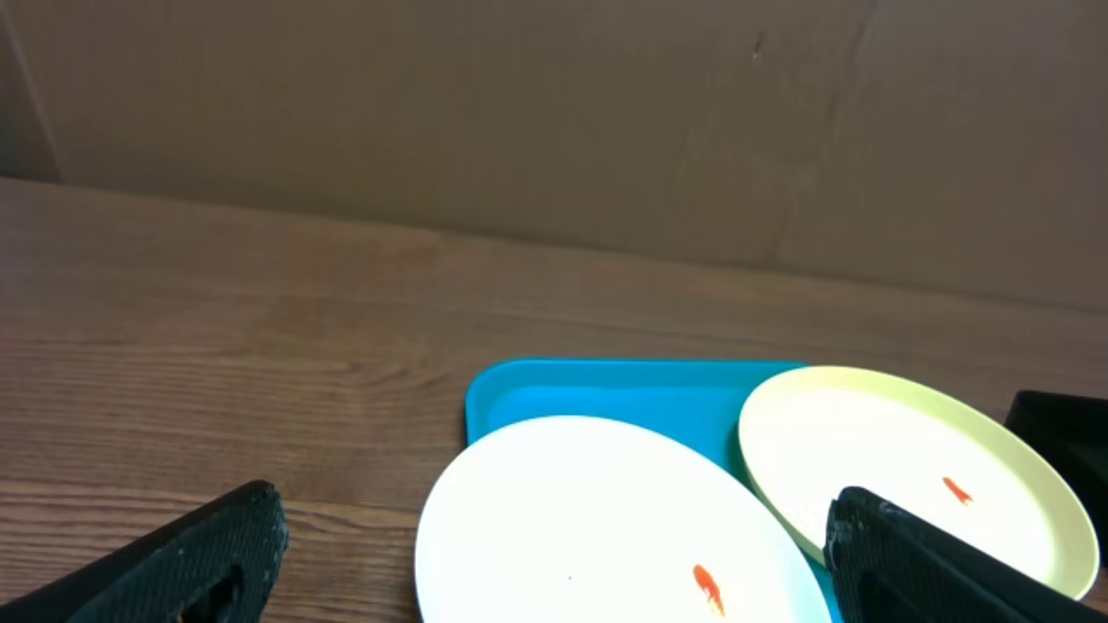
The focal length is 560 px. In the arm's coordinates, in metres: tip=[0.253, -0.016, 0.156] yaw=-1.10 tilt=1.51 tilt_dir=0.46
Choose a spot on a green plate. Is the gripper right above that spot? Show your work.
Green plate: pixel (916, 468)
Spot straight below the gripper: below the picture
Offset right in the picture ~ 0.254 m
Offset up in the picture ~ 0.192 m
Picture right, in the arm's axes = (cos(yaw), sin(yaw)) = (cos(-1.10), sin(-1.10)) = (0.454, -0.891)
Picture up, in the arm's axes = (-sin(yaw), cos(yaw)) = (0.891, 0.454)
Move = offset right * picture right + offset up * picture up = 0.254 * (0.454, -0.891) + 0.192 * (0.891, 0.454) = (0.286, -0.139) m
Target = tip + move = (0.253, -0.016) + (0.286, -0.139) = (0.539, -0.155) m
Length of the move = sqrt(0.286**2 + (-0.139)**2) = 0.318 m
Lined up (within 0.02 m)? 0.318 >= 0.02, so no
